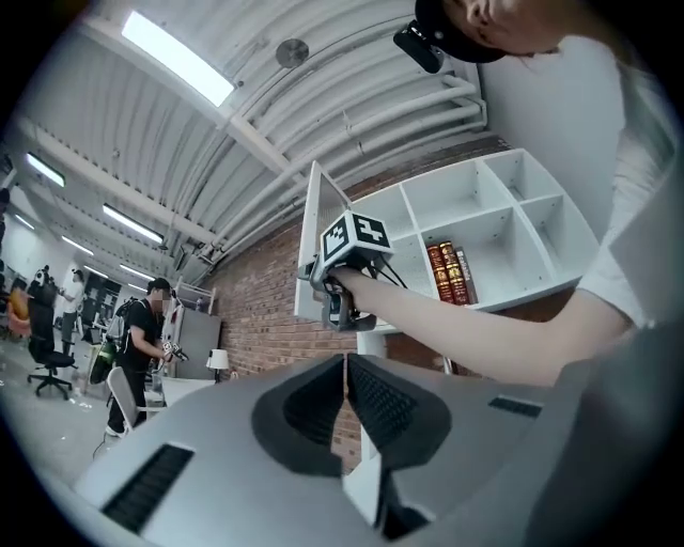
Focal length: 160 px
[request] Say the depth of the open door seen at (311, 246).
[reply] It's 0.44 metres away.
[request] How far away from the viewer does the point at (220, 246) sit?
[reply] Depth: 2.20 metres.
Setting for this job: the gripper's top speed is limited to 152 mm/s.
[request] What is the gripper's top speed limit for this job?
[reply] The gripper's top speed is limited to 152 mm/s.
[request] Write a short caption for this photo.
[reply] A person reaches toward a white wall cabinet with a hand-held gripper while others work in the background.
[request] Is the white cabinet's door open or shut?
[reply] The white cabinet's door is open.
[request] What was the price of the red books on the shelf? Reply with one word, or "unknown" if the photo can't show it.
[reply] Unknown
